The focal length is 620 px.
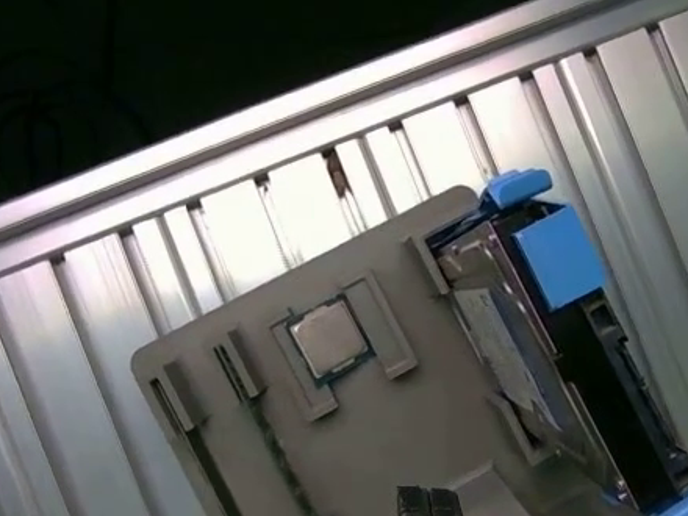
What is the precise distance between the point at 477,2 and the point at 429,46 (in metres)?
0.929

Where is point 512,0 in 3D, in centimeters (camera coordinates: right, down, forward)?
(32.2, -49.2, 117.3)

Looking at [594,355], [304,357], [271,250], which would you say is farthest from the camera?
[271,250]

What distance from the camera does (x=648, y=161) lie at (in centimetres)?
34.0

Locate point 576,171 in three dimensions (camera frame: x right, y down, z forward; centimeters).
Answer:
(13.1, -4.9, 34.1)

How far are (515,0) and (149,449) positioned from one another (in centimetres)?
111.2

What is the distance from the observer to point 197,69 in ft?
3.850

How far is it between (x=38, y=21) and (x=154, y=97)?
259mm

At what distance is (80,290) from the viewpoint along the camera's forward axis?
0.346 meters

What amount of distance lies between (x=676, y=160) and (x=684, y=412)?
0.143 meters

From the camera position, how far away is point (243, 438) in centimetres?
33.1

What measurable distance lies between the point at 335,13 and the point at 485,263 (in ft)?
3.504

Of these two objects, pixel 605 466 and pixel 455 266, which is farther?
pixel 455 266

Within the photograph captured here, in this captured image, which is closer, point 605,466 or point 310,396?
point 605,466

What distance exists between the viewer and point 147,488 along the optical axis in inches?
13.34

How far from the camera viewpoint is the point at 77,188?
0.344 metres

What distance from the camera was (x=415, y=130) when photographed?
34.5 centimetres

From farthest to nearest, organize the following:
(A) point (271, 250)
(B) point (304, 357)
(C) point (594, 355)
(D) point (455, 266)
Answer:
(A) point (271, 250)
(B) point (304, 357)
(D) point (455, 266)
(C) point (594, 355)

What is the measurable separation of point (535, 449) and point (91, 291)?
0.247 m

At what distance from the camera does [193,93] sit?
3.848ft

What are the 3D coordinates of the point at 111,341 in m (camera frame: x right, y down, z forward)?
(-0.126, 0.046, 0.344)

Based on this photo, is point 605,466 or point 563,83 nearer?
point 605,466

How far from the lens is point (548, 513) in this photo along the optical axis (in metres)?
0.315
